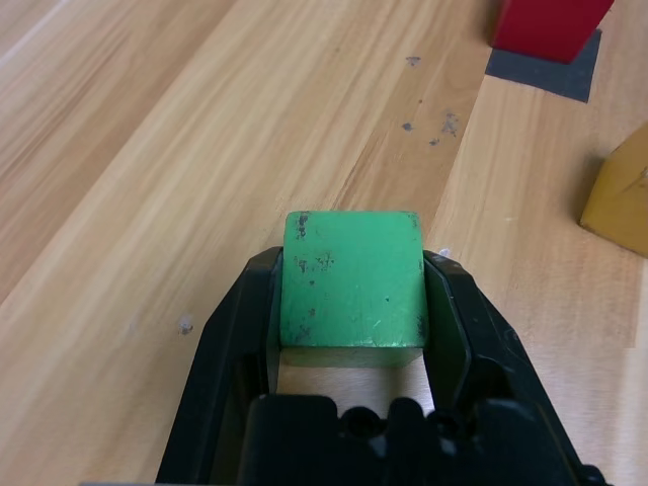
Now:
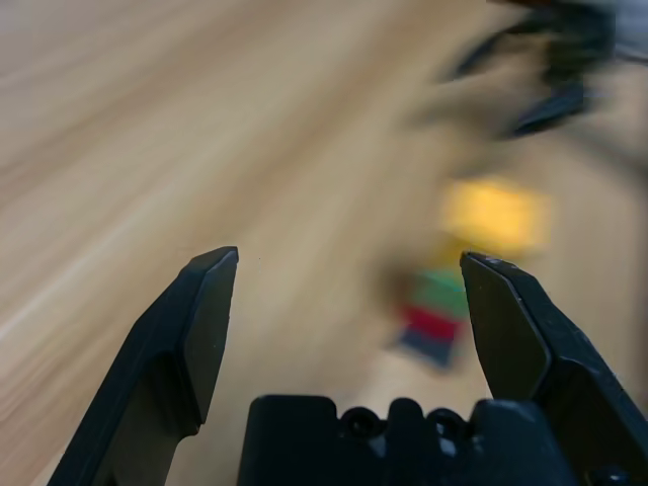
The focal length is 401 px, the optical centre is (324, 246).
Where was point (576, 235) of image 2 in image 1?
out of view
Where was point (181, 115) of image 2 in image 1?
out of view
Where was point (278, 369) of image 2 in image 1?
[298, 134]
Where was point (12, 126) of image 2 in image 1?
out of view
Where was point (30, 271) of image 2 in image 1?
out of view
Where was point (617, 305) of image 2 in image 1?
out of view
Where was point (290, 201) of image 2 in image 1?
out of view
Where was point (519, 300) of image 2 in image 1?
on the gripper
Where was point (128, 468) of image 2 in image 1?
on the gripper
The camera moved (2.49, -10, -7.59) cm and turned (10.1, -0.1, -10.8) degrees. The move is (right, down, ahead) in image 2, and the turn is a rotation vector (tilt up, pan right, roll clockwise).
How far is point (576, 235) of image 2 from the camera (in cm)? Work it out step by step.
In image 1: out of view, so can't triangulate
Estimated depth ≈ 34.4 cm
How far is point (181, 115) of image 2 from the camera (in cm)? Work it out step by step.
In image 1: out of view, so can't triangulate
Estimated depth ≈ 39.3 cm
